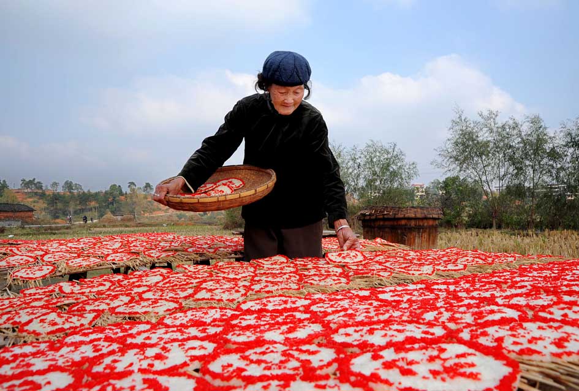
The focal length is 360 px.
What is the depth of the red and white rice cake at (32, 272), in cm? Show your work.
Opposite edges: (9, 276), (56, 269)
True size: about 29.5 cm
Size in pixels = sqrt((56 - 9)^2 + (276 - 269)^2) = 48 px
Depth = focal length * true size / size in pixels = 360 * 29.5 / 48 = 221.2 cm
